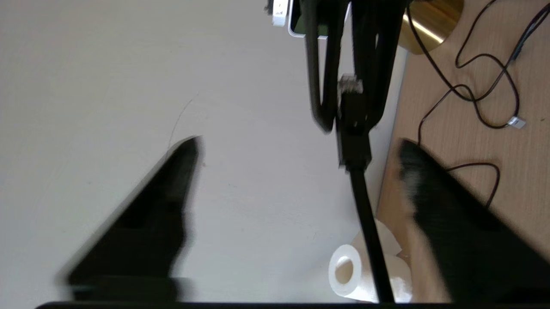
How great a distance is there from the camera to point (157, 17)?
43.5cm

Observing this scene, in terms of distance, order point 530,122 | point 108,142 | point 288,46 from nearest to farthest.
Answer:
point 530,122 < point 108,142 < point 288,46

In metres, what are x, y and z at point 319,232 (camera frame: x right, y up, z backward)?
(0.075, -0.130, -0.476)

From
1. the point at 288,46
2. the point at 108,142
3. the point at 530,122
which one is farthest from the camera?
the point at 288,46

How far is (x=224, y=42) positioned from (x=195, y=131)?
16.1 cm

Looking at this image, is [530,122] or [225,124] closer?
[530,122]

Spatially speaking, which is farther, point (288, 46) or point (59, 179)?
point (288, 46)

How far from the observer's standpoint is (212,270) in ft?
1.367

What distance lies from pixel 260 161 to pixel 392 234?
25.4 centimetres

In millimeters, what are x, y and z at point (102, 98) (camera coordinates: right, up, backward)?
(-251, 86, -399)

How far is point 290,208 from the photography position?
1.527 ft

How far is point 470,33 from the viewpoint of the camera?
1.448ft

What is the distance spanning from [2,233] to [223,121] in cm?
32.0

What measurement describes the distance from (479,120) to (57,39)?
606 millimetres

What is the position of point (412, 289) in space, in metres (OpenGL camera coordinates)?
(0.200, -0.194, -0.402)

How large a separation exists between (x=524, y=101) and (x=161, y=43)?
506 mm

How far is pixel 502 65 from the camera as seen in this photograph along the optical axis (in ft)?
1.211

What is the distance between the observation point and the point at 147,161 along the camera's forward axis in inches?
16.05

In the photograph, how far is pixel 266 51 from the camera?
485mm

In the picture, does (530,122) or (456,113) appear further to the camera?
(456,113)

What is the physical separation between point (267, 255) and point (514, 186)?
0.342m

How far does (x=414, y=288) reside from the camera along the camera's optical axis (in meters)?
0.400

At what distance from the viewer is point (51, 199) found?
0.368 metres
